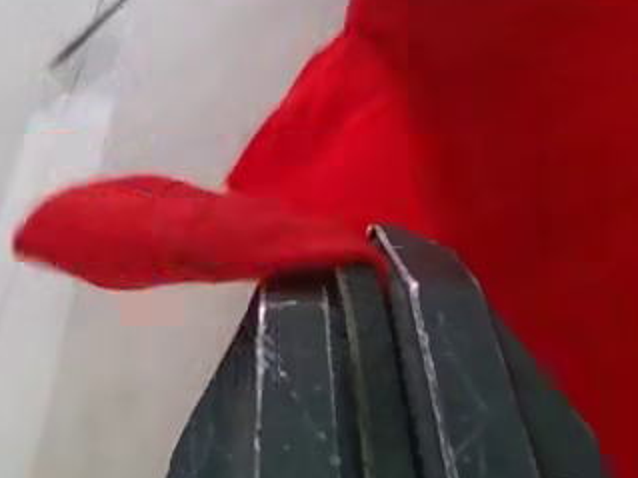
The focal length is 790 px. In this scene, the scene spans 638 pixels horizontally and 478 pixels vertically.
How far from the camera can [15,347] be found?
276mm

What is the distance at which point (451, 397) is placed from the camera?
0.062 metres

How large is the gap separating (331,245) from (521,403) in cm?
2.5

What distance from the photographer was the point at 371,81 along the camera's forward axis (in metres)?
0.203

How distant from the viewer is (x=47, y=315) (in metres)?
0.278

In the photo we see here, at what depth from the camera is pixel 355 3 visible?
0.760 feet

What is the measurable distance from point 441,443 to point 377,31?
0.560ft

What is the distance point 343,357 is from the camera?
0.217 feet

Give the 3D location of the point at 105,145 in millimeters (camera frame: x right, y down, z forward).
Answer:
(-93, -41, 339)

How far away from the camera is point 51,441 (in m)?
0.228

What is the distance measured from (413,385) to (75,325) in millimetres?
220

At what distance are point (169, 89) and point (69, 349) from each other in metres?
0.132

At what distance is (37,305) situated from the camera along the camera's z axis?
0.939 ft

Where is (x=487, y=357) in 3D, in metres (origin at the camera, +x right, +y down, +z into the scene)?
(0.014, 0.010, 0.065)

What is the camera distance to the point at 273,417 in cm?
6.0

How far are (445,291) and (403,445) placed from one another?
0.016 metres

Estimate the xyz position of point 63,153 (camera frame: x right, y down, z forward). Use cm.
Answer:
(-11.9, -4.0, 35.9)

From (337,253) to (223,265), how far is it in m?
0.013
